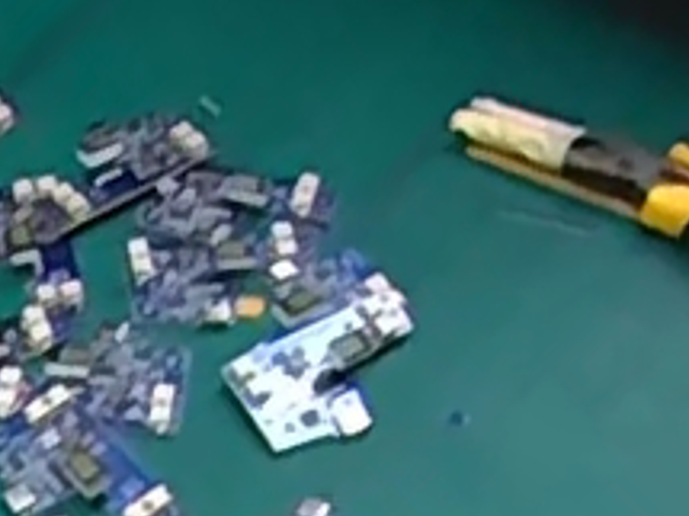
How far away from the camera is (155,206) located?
1.881 feet

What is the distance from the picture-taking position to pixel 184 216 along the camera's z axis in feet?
1.870

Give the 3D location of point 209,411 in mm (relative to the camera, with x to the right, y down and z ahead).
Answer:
(-39, 45, 520)

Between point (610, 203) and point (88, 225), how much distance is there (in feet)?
0.553

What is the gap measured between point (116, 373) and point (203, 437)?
1.32 inches

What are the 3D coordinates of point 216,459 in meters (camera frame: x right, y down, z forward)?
(-0.037, 0.058, 0.508)

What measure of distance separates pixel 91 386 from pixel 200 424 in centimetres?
3.4

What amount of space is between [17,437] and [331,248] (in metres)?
0.121

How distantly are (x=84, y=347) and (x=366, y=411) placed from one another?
85 mm

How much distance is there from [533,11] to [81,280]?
20.3cm

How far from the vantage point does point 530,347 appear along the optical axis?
543 mm

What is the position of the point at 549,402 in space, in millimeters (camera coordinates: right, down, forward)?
(60, 42, 529)

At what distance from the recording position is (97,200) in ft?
1.879

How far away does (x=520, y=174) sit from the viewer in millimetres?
597

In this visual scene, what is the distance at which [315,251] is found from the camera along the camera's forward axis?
1.859 feet

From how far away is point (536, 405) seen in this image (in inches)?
20.79

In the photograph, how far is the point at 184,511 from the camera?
19.42 inches

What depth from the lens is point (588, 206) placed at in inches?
23.17
